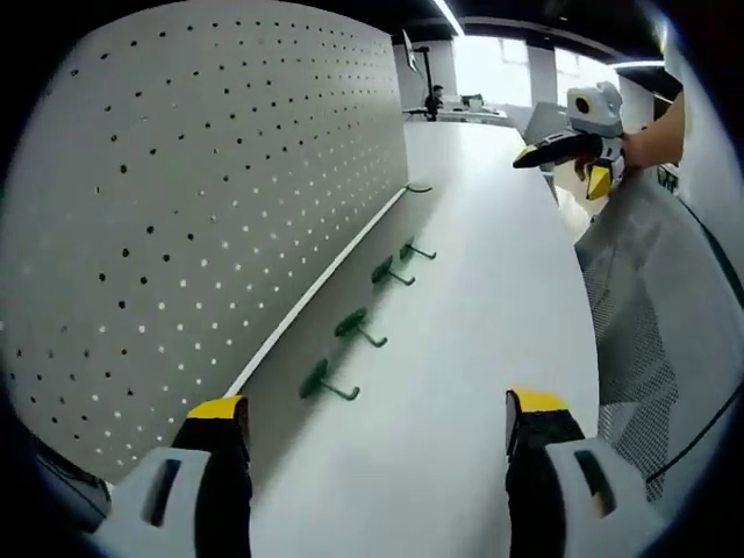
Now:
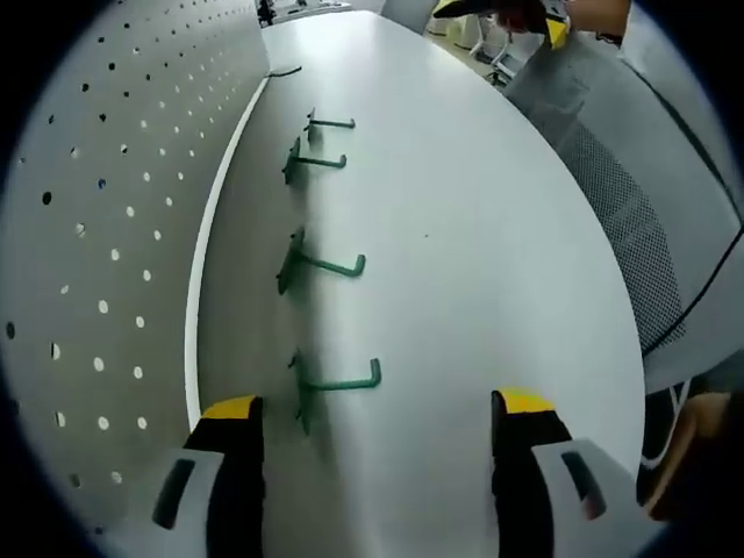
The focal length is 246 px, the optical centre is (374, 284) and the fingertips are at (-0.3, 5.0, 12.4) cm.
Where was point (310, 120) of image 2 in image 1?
[407, 244]
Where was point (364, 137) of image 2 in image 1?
[440, 267]
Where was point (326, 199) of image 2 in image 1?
[388, 301]
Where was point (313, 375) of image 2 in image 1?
[324, 377]
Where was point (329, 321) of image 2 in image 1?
[350, 359]
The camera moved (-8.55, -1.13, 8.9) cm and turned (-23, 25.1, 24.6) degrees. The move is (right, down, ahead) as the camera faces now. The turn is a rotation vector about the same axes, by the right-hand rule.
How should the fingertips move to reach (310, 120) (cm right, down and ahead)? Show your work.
Same point in image 1: (407, 244)
Lens distortion: too large to triangulate
Depth ≈ 19.8 cm
Right of the camera ≈ -6.3 cm
Down from the camera ≈ -16.2 cm
Offset = (right, down, depth) - fingertips = (-6.3, -16.2, 19.8) - (-0.3, 5.0, 12.4) = (-6.0, -21.2, 7.4) cm
Would the fingertips close on that exact spot? no
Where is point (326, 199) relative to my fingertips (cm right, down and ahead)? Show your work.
Same point in image 1: (388, 301)
Lens distortion: small
Corrected for the turn = (388, 301) rotated by (23, -25.1, -24.6) degrees = (258, 215)
Shift in x = 258 - 326 = -68 px
Pixels from centre = 258 - 374 = -116 px
Depth = (focal length × move right - pixels from centre × move ahead) / shift = (246 × (-8.55) - (-116) × 8.9) / (-68) = (-2103.3 - (-1032.4)) / (-68) = -1070.9 / (-68) = 15.7 cm
Right of the camera ≈ -3.3 cm
Down from the camera ≈ -5.7 cm
Offset = (right, down, depth) - fingertips = (-3.3, -5.7, 15.7) - (-0.3, 5.0, 12.4) = (-3.0, -10.7, 3.3) cm
Would the fingertips close on that exact spot? no
